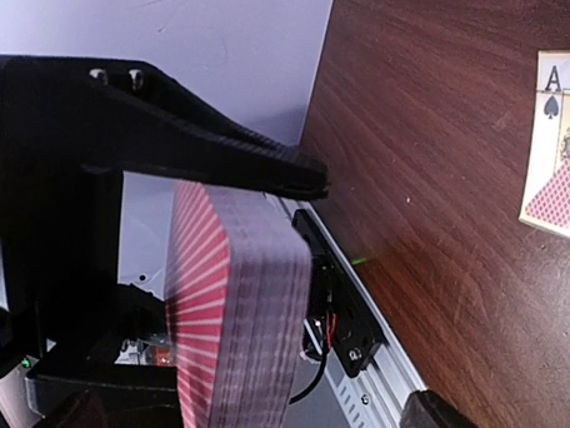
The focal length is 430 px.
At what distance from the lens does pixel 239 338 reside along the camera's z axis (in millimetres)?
71

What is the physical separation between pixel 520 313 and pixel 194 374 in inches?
8.58

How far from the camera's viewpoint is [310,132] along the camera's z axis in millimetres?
482

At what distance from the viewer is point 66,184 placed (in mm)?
110

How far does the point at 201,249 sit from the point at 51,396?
0.072m

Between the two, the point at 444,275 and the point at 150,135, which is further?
the point at 444,275

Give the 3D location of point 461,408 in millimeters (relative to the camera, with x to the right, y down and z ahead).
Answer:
(130, 141, 270)

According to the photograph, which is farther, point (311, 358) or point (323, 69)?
point (311, 358)

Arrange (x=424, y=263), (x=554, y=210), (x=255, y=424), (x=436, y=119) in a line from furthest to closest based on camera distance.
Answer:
(x=424, y=263) → (x=436, y=119) → (x=554, y=210) → (x=255, y=424)

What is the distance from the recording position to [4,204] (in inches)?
3.42

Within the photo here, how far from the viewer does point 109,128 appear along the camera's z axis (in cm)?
8.5

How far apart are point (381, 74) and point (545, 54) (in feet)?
0.596

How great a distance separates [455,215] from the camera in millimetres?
282

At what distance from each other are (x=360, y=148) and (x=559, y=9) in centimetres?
22.7

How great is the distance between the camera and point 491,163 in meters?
0.250

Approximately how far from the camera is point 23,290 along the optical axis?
0.332ft

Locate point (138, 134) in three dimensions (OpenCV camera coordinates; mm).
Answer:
(-32, -17, 87)

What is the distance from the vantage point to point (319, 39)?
49.1cm

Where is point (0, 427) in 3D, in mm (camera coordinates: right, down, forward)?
(-3200, 2529, 3690)

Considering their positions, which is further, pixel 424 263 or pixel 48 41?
pixel 48 41

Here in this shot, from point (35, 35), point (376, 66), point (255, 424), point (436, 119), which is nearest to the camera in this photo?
point (255, 424)

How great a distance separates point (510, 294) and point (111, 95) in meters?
0.247

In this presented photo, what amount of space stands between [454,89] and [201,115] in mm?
218
